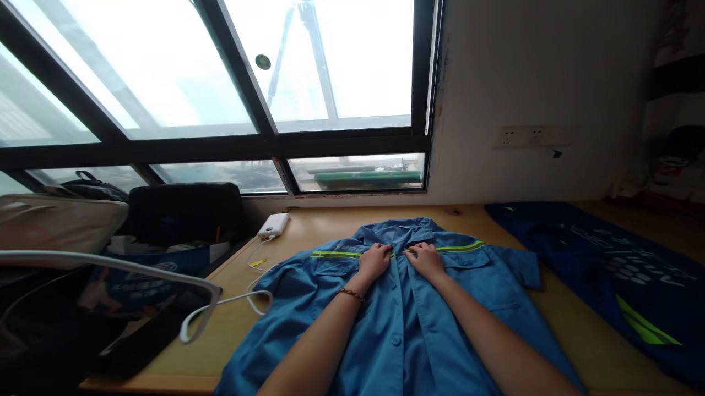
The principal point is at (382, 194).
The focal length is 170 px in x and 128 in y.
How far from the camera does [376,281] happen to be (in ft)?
1.26

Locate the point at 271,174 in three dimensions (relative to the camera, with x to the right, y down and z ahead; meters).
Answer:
(-0.631, -0.154, 0.975)

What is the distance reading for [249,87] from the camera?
519mm

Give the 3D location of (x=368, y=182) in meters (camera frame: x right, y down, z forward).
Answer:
(-0.063, -0.076, 0.771)

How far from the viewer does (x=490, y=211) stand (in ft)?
2.21

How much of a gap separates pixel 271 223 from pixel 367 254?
419 mm

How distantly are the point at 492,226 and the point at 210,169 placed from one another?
1.59 metres

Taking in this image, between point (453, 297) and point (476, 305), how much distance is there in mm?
37

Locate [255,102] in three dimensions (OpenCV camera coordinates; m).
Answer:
(-0.403, -0.393, 0.546)

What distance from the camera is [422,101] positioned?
0.55 metres

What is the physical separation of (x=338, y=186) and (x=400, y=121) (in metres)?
0.44

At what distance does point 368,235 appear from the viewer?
1.722ft

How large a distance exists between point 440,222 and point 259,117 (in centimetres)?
78.8

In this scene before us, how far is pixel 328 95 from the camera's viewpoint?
1.02m

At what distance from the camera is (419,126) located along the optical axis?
600 mm

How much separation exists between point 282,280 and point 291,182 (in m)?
0.50

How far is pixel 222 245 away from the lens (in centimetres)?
71.5

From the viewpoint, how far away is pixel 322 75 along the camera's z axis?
0.95m
